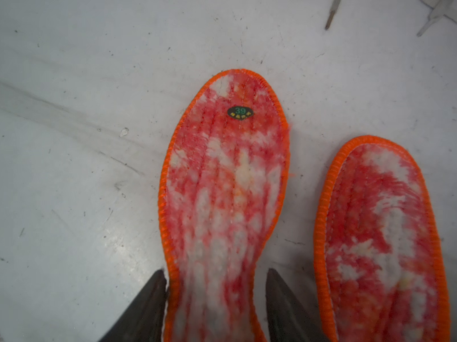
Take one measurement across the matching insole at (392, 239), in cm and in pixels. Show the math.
Physical span ~ 7.6 cm
Opposite edges: (314, 249), (437, 234)
Span in pixels = sqrt((437 - 314)**2 + (249 - 234)**2) = 124 px
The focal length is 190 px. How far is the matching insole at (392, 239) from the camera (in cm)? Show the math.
Depth = focal length * physical span / span in pixels = 190 * 7.6 / 124 = 11.6 cm
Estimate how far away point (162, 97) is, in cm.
15.3
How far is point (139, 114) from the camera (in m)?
0.15
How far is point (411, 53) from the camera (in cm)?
15.8
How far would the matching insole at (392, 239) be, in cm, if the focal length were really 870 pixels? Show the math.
Depth = focal length * physical span / span in pixels = 870 * 7.6 / 124 = 53.3 cm
